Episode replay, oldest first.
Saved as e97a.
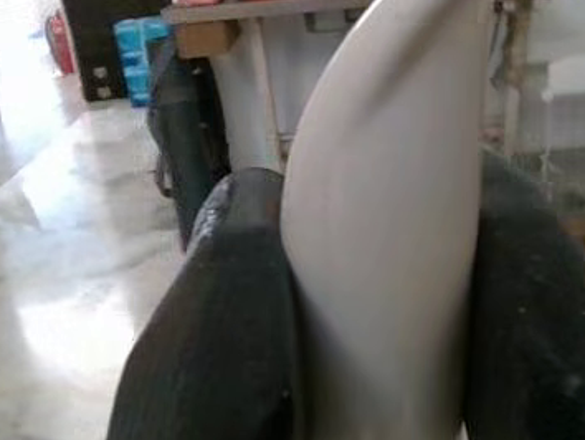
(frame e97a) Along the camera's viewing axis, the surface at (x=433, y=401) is 2.9 in out.
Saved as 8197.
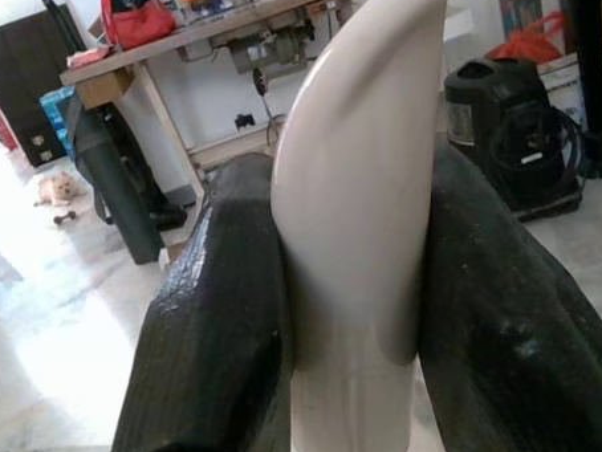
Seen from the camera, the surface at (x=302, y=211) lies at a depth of 2.6 in.
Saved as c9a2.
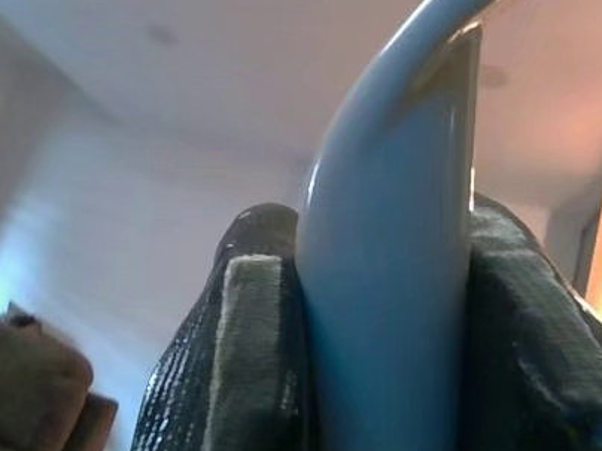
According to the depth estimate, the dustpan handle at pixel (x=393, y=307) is 2.7 in from the camera.
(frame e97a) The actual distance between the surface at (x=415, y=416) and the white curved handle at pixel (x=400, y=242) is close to 0.9 in.
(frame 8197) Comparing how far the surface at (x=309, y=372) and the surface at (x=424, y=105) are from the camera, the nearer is the surface at (x=424, y=105).
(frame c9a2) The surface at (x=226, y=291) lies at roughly 2.7 in from the camera.
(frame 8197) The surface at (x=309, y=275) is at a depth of 2.8 in.
